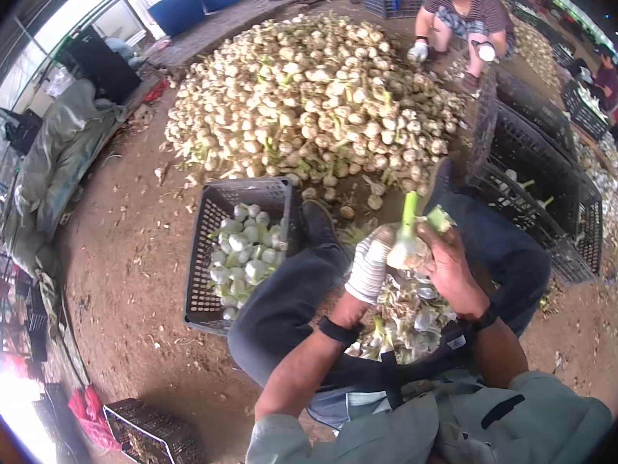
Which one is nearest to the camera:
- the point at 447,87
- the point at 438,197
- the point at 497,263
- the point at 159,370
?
the point at 497,263

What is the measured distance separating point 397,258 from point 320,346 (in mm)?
171

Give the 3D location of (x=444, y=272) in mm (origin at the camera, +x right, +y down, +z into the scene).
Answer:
(195, 60, 300)

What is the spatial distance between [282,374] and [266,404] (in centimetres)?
6.2

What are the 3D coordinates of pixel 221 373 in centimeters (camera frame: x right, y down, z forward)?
(-32.3, 52.8, 72.3)

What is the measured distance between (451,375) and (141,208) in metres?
1.443

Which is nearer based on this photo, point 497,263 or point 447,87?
point 497,263

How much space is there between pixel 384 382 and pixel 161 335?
2.952 feet

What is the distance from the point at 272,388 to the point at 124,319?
40.39 inches

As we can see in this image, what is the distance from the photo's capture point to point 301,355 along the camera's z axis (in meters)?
0.323

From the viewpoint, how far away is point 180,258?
0.892 meters

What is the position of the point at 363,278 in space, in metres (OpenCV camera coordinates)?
(0.078, 0.067, 0.330)

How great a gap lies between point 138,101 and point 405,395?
2.196m

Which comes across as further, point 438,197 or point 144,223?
point 144,223

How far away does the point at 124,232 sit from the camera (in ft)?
3.349

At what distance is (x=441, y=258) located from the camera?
0.296 meters

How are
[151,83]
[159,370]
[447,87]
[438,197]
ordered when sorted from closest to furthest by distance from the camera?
[438,197], [159,370], [447,87], [151,83]

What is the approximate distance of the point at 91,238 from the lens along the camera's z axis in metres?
1.069

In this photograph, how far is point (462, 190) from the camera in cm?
74.4

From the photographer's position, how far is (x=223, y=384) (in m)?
0.715

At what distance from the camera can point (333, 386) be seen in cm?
38.3

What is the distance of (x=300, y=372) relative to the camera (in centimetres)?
30.9

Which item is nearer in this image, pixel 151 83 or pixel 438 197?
pixel 438 197
